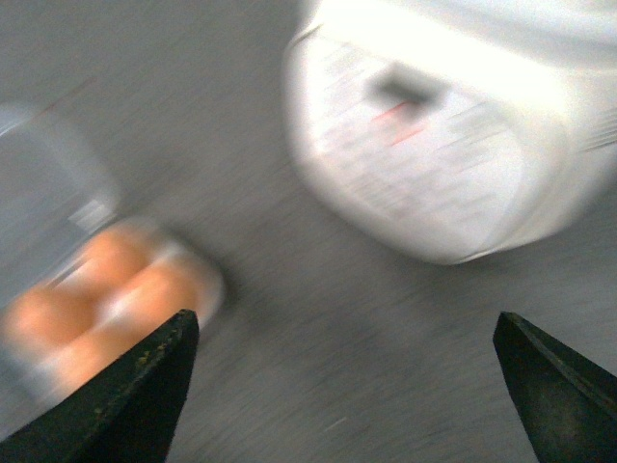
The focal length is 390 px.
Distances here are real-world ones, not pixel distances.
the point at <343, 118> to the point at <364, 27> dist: 57 mm
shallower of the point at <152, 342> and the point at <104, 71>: The point at <152, 342>
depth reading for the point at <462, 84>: 165 mm
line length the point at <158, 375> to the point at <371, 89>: 172 mm
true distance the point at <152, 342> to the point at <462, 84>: 158 mm
